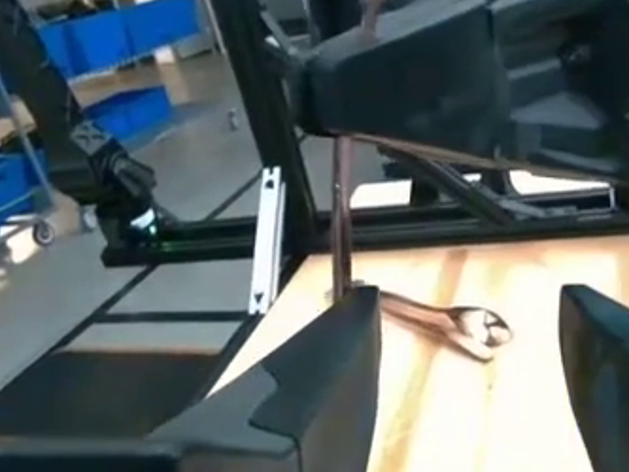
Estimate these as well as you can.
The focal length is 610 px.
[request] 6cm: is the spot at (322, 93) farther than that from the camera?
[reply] Yes.
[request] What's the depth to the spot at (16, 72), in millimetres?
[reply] 698mm.
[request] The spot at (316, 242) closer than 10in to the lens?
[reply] No.
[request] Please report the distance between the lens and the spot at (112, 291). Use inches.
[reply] 111.7in.
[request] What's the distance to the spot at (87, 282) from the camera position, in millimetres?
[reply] 2997mm.
